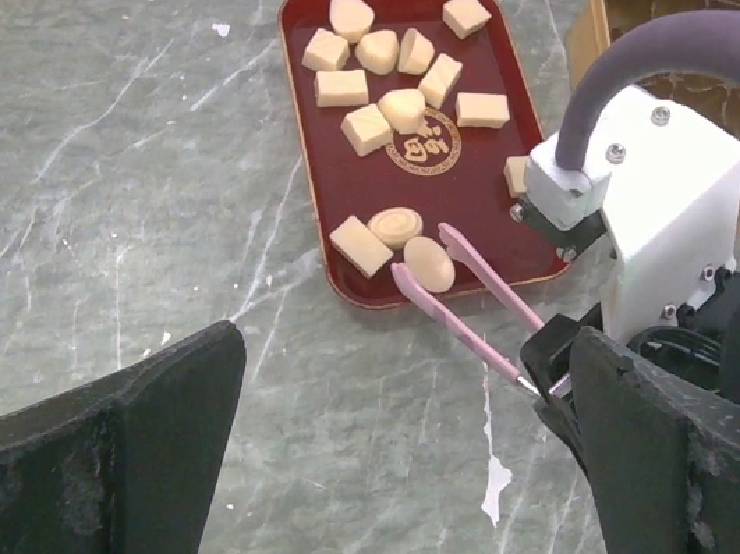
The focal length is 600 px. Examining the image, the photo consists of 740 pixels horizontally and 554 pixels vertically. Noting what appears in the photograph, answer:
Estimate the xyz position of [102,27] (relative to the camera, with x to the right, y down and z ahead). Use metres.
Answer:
(-0.179, -0.169, 0.419)

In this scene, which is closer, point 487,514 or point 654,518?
point 654,518

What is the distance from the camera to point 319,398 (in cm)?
36.0

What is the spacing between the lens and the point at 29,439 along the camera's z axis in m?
0.08

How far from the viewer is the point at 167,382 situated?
0.359 ft

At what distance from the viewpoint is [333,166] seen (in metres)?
0.41

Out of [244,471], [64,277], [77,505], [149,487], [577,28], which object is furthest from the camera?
[577,28]

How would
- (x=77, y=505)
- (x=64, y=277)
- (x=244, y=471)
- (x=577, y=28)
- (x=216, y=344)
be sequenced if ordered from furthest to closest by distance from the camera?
1. (x=577, y=28)
2. (x=64, y=277)
3. (x=244, y=471)
4. (x=216, y=344)
5. (x=77, y=505)

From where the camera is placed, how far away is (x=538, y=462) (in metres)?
0.36

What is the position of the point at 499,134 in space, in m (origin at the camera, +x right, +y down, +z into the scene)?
(0.095, -0.104, 0.429)

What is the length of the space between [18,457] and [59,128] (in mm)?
373

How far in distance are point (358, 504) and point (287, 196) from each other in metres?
0.19

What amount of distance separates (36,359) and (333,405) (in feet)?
0.54

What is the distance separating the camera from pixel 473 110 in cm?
41.5

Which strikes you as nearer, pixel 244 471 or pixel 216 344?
pixel 216 344

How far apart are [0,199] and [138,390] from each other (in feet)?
1.10

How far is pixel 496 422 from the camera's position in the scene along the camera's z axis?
36.7 centimetres

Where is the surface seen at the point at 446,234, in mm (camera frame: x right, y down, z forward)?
(49, -27, 379)

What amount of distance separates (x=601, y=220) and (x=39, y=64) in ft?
1.28

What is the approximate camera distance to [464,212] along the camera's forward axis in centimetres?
40.7

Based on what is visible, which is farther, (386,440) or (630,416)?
(386,440)

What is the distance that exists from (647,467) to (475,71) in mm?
398

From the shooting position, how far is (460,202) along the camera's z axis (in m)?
0.41
